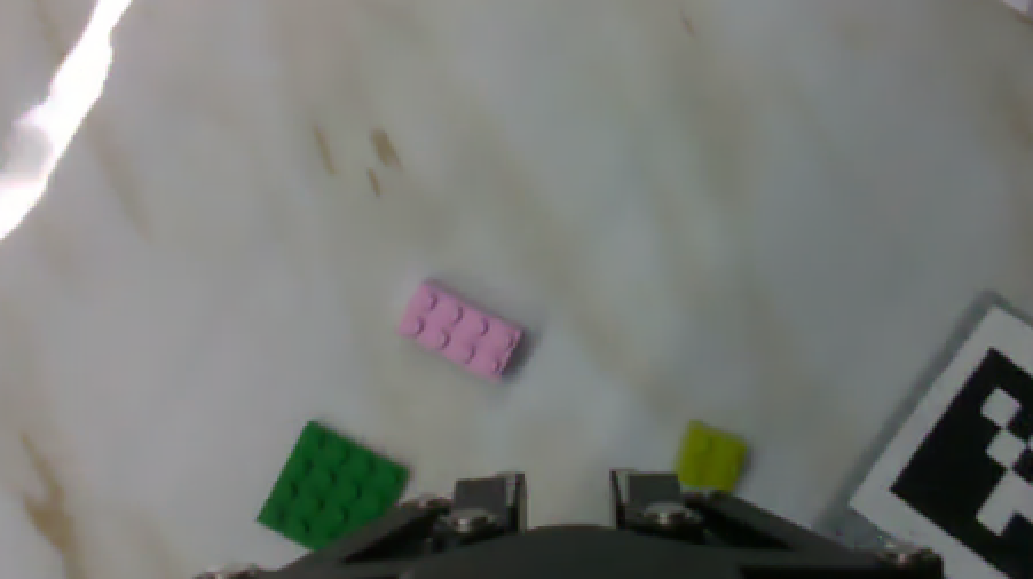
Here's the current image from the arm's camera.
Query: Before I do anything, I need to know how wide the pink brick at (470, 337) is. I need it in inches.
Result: 0.6 in
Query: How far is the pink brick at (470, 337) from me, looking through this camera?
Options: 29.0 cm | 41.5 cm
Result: 29.0 cm
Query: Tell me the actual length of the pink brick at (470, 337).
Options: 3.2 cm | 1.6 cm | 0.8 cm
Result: 3.2 cm
